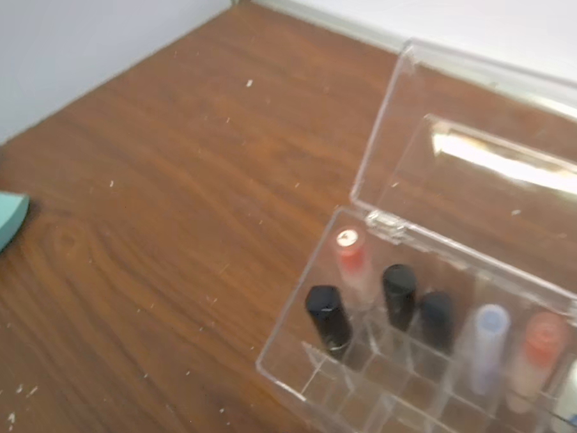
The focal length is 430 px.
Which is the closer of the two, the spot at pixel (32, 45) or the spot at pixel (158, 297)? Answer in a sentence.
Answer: The spot at pixel (158, 297) is nearer.
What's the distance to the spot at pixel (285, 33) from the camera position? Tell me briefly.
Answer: Approximately 64.2 centimeters.
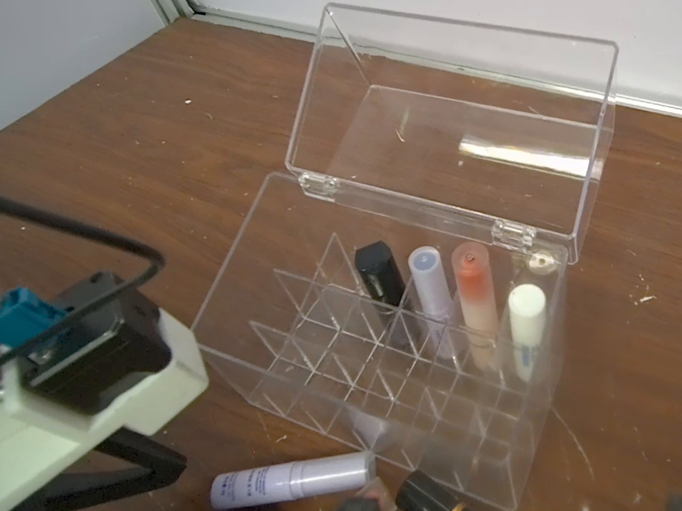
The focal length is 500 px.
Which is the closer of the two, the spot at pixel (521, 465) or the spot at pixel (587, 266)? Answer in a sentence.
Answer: The spot at pixel (521, 465) is nearer.
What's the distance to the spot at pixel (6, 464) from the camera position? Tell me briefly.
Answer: Approximately 20.7 centimeters.
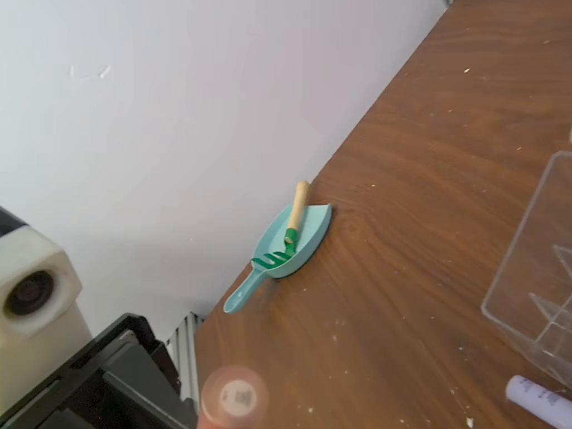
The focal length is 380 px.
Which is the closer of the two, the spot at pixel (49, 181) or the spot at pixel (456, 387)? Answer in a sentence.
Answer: The spot at pixel (456, 387) is nearer.
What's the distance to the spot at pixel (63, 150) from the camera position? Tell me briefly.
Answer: Approximately 56.9 centimeters.
